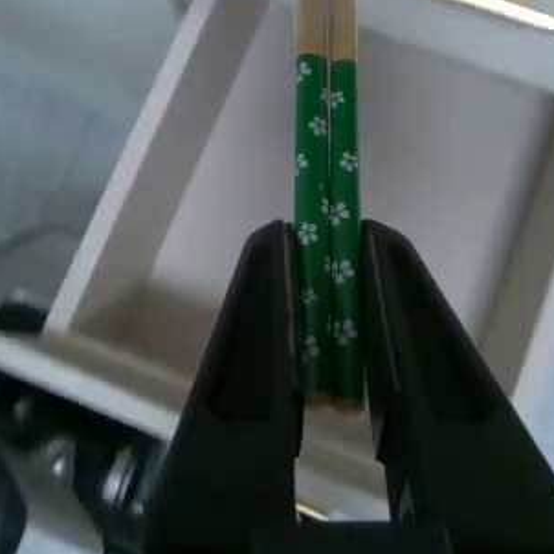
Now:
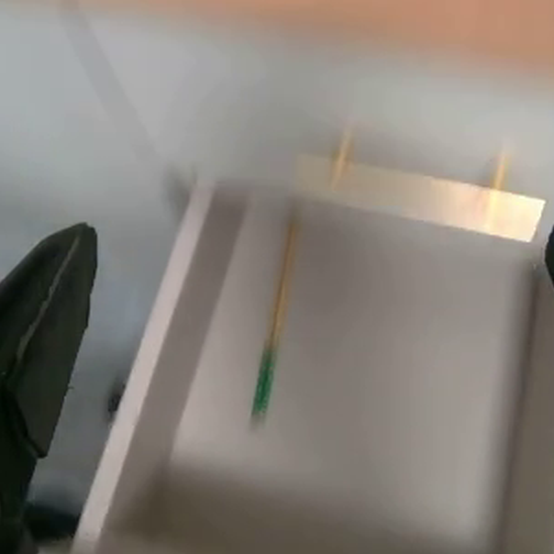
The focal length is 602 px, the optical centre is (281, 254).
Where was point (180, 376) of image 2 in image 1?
[165, 201]
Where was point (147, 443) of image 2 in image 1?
[125, 257]
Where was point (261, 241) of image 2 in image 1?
[265, 77]
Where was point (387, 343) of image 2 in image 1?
[381, 198]
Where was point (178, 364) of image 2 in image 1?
[164, 186]
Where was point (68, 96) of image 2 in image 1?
out of view
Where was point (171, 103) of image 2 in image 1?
out of view
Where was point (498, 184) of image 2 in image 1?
out of view
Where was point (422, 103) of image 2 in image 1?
out of view
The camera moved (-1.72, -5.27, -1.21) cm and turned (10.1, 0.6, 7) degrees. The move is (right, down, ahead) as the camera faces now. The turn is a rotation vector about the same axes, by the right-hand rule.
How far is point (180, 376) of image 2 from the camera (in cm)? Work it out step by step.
Same point in image 1: (165, 201)
Lens distortion: small
Corrected for the turn = (165, 201) rotated by (-10.1, -0.6, -7) degrees = (159, 322)
Shift in y = 322 - 376 = -54 px
Pixels from centre = 322 - 254 = 68 px
Depth = (focal length · move down - pixels from centre · move ahead) / shift = (602 · (-5.27) - 68 · (-1.21)) / (-54) = (-3172.54 - (-82.28)) / (-54) = -3090.26 / (-54) = 57.2 cm
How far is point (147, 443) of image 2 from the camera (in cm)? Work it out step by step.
Same point in image 1: (125, 257)
Lens distortion: small
Corrected for the turn = (125, 257) rotated by (-10.1, -0.6, -7) degrees = (123, 384)
Shift in y = 384 - 443 = -59 px
Pixels from centre = 384 - 254 = 130 px
Depth = (focal length · move down - pixels from centre · move ahead) / shift = (602 · (-5.27) - 130 · (-1.21)) / (-59) = (-3172.54 - (-157.3)) / (-59) = -3015.24 / (-59) = 51.1 cm
